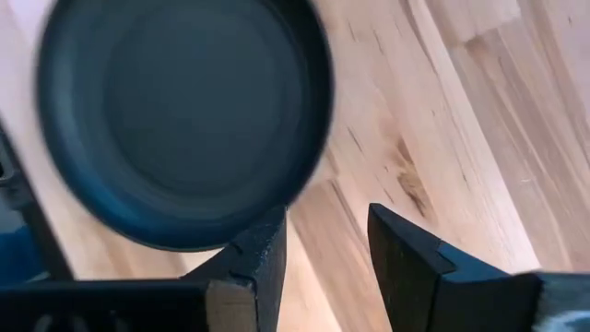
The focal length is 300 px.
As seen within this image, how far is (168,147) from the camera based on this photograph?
0.208 metres

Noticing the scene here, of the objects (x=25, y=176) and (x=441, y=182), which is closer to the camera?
(x=441, y=182)

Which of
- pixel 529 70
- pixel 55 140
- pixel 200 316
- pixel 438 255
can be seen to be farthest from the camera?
pixel 55 140

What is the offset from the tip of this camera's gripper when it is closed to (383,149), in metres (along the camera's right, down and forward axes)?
(0.042, -0.029, 0.082)

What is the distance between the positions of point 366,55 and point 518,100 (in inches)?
3.67

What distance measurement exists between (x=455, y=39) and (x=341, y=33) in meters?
0.068

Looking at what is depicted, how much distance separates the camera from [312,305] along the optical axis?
0.684ft

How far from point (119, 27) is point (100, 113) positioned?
0.199ft

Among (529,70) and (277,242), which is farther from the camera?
(529,70)

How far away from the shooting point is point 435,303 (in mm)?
63

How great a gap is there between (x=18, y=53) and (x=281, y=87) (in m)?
0.211

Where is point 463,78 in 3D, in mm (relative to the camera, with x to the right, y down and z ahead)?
(98, -53, 179)

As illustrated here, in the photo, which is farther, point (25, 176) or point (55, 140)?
point (25, 176)

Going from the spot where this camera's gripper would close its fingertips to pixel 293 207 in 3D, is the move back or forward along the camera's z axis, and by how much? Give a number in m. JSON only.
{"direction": "forward", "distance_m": 0.095}

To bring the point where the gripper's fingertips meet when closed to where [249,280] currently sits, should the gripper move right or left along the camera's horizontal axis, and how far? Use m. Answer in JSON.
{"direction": "left", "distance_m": 0.020}

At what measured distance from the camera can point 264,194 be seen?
0.633 ft

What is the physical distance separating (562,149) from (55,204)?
357 millimetres

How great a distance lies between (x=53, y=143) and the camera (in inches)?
7.83

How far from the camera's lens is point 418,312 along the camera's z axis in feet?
0.228

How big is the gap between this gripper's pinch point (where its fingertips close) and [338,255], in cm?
10.3

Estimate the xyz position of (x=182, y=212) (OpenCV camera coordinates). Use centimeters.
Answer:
(-8.1, 3.1, 20.4)

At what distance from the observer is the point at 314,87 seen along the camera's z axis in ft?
0.587

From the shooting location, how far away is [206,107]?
0.201m

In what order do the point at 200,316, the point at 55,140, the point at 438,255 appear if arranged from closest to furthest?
the point at 200,316
the point at 438,255
the point at 55,140

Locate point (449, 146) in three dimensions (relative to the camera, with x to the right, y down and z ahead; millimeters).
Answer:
(92, -13, 184)

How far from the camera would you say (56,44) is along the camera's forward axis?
194mm

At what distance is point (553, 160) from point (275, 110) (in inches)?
6.69
